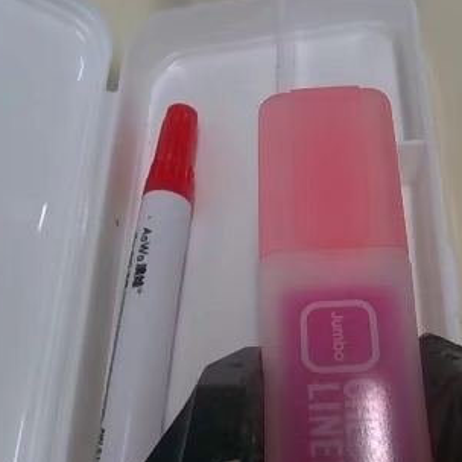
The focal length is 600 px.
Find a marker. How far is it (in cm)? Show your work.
Position in the image: (134, 406)
Endpoints: (116, 343), (170, 352)
Apparent span = √((170 − 116)² + (352 − 343)²) = 55 px
Real span ≈ 1.3 cm
Depth = focal length × real span ÷ apparent span = 600 × 1.3 ÷ 55 = 14.2 cm
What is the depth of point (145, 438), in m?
0.133
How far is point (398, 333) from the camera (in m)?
0.092
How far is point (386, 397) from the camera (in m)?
0.089
